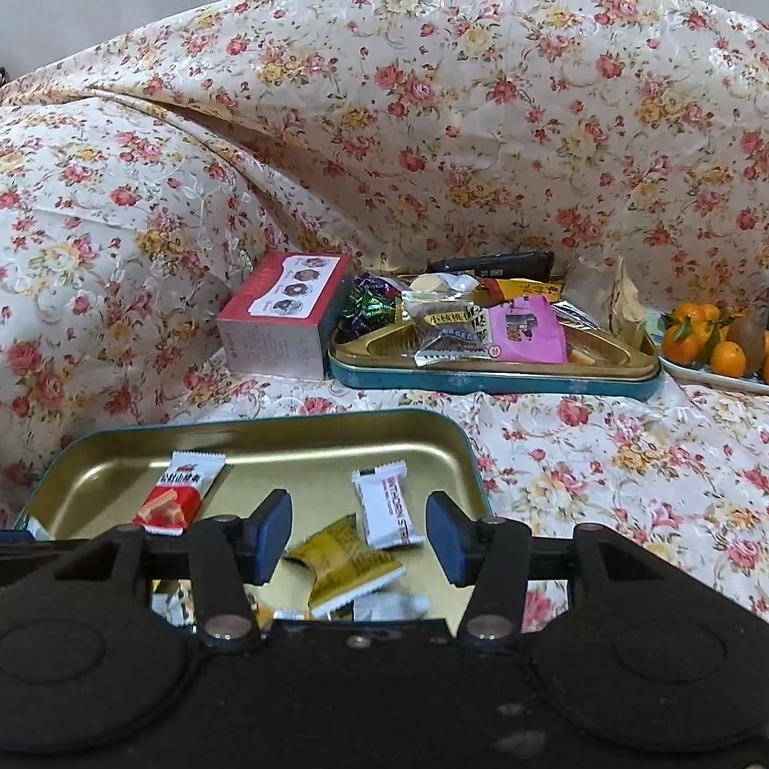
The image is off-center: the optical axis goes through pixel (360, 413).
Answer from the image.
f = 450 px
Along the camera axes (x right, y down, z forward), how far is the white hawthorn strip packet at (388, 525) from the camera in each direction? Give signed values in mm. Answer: 15, 78, 248
